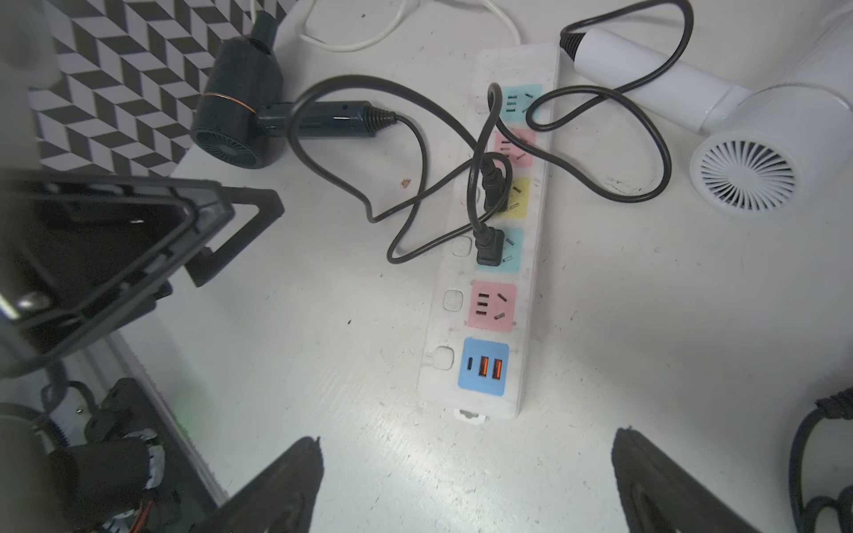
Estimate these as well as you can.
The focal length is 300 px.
Operator: Would driving the gripper straight ahead bring it within 20 mm of the black plug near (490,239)?
Robot: no
Operator: To bring the black blow dryer to the black plug, is the motion to the right or to the left in the image?
Robot: right
Operator: In terms of the image's left and right, which way does the power strip go to reach the black blow dryer?
Robot: left
Operator: Which way, up or down in the image, would the black blow dryer have to slide to end up at the black plug?
Robot: down
Operator: Answer down or up: on screen, which way is the black blow dryer from the power strip?
Robot: up
